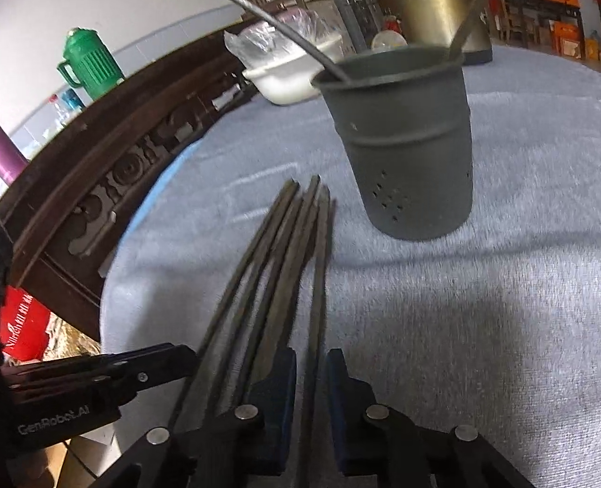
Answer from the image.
**Question:** how far away is pixel (73, 201) from pixel (449, 135)
Answer in mm. Digits only.
**Answer:** 488

**Question:** From the camera, how far is pixel (210, 405)? Answer in mm. Digits only.
**Answer:** 140

**Question:** Is pixel (449, 135) less than 200mm out from the lens? Yes or no?
**Answer:** Yes

**Question:** How long would a straight line from pixel (305, 427) to pixel (210, 405) be? Answer in mm. Digits only.
**Answer:** 60

**Question:** pixel (132, 203) vs pixel (133, 306), which is further away
**Answer:** pixel (132, 203)

